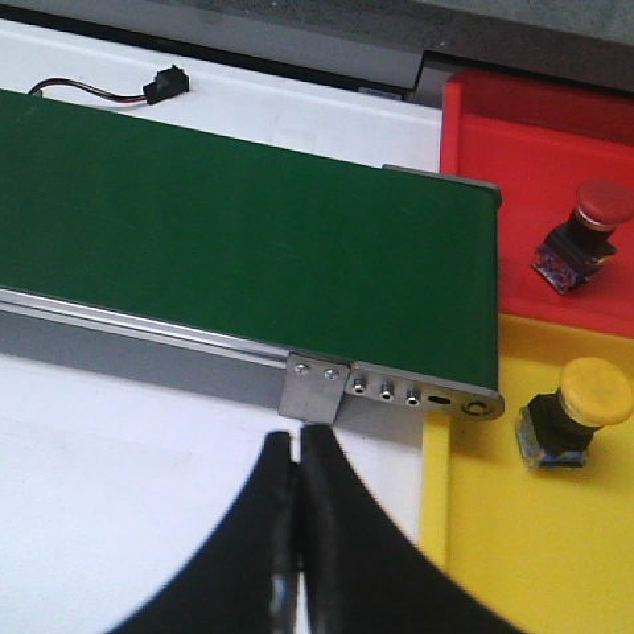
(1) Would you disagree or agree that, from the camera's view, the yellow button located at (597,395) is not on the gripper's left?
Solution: agree
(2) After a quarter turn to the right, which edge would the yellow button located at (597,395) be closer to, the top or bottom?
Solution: bottom
